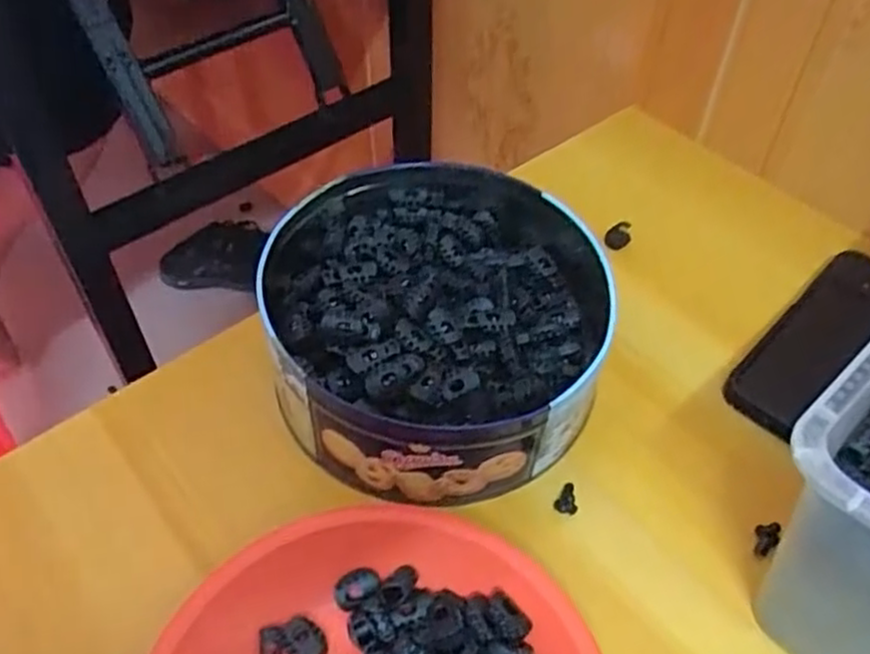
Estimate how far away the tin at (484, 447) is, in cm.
42.7
